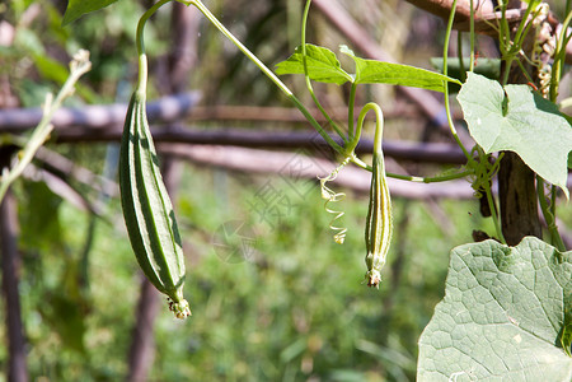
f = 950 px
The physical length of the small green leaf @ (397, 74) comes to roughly 4 in.
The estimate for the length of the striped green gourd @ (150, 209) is 7 in.
